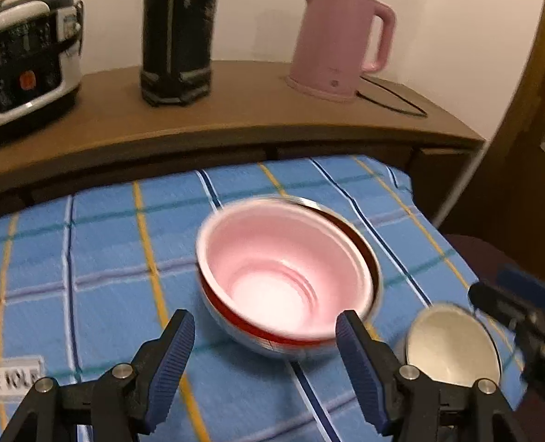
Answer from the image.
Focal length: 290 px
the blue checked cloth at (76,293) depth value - 0.19 m
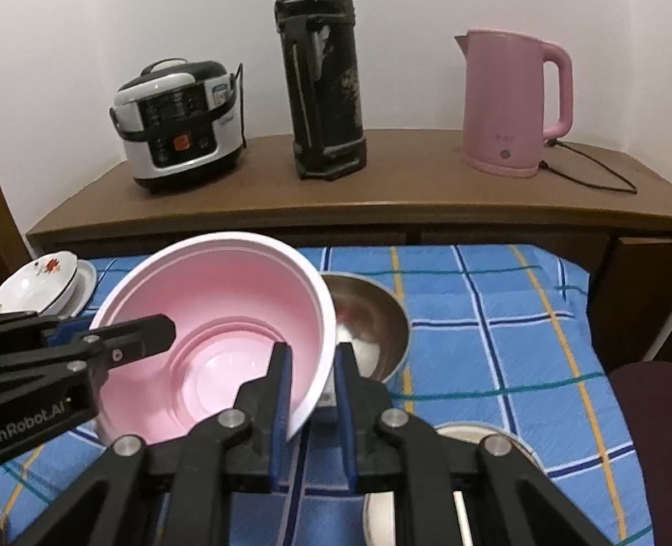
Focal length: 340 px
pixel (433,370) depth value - 0.27 m
